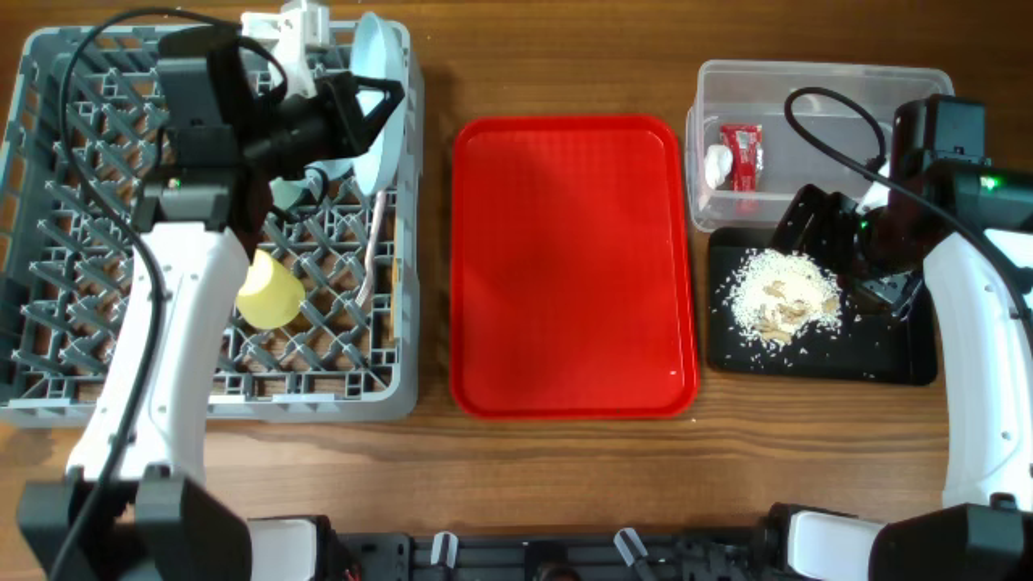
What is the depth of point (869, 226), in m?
0.61
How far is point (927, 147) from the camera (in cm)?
55.9
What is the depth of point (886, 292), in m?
0.66
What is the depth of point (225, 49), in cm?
53.0
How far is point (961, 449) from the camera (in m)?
0.44
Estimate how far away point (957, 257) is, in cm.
47.1
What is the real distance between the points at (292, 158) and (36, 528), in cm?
32.8
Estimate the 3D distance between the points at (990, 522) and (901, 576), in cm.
7.8
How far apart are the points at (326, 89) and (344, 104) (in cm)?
1.8
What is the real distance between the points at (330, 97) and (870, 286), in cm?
49.7
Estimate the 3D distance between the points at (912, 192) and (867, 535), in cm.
25.0
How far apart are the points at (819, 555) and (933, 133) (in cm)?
35.5
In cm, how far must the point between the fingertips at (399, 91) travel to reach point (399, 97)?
0.9
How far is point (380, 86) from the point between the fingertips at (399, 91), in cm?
2.8
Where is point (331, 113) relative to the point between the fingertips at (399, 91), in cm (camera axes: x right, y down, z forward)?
-4.3, 4.2, -8.6
